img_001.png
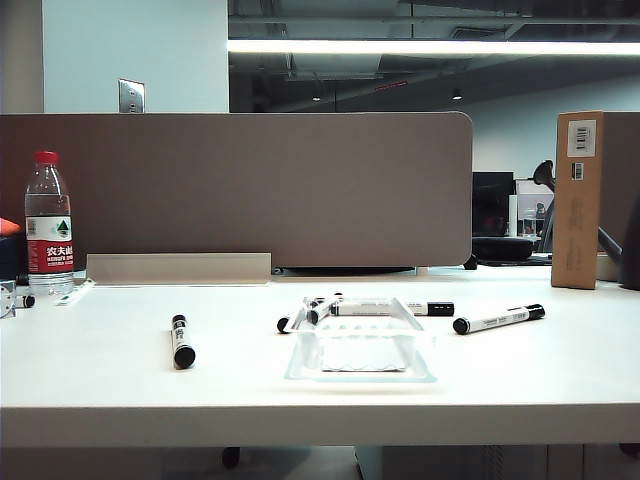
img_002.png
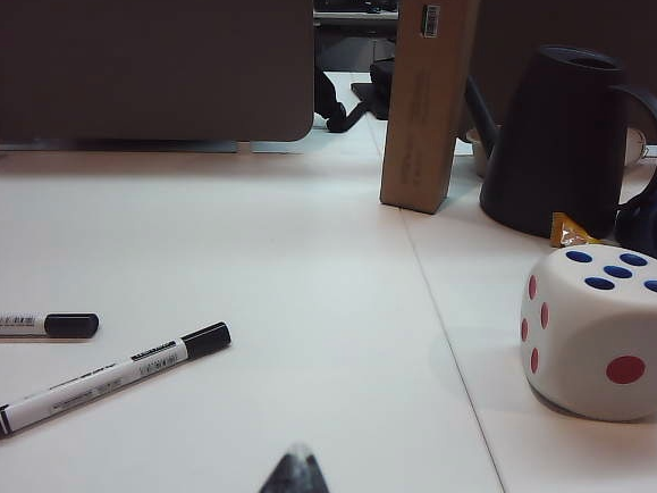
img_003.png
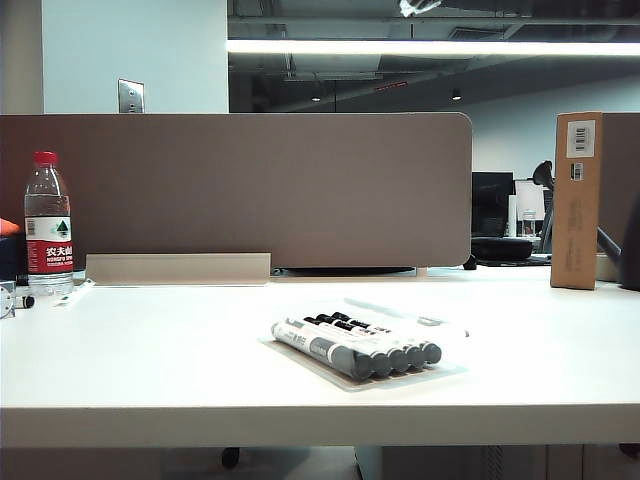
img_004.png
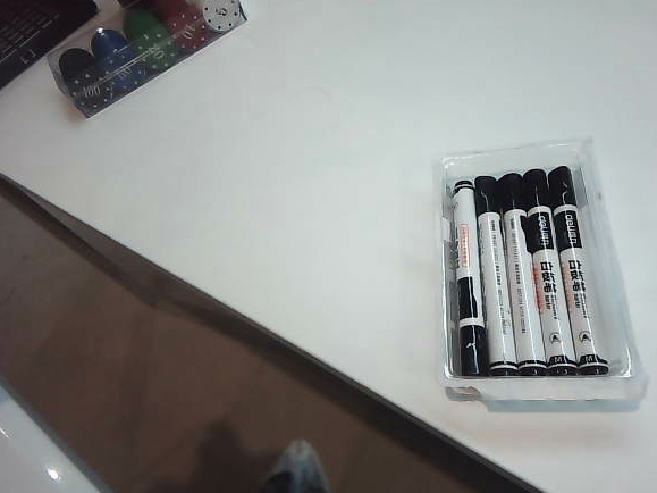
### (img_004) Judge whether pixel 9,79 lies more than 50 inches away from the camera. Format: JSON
{"result": false}

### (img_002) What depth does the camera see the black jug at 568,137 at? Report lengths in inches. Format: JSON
{"result_in": 20.1}

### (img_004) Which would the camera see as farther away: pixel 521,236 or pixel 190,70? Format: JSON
{"result": "pixel 190,70"}

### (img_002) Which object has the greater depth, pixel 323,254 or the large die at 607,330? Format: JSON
{"result": "pixel 323,254"}

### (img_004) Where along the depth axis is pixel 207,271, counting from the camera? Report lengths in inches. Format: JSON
{"result_in": 15.9}

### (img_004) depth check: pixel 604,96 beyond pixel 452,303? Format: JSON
{"result": true}

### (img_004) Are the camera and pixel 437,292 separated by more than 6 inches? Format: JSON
{"result": true}

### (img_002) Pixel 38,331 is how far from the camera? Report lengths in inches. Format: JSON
{"result_in": 14.7}

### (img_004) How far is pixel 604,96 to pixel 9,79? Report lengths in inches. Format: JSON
{"result_in": 26.2}

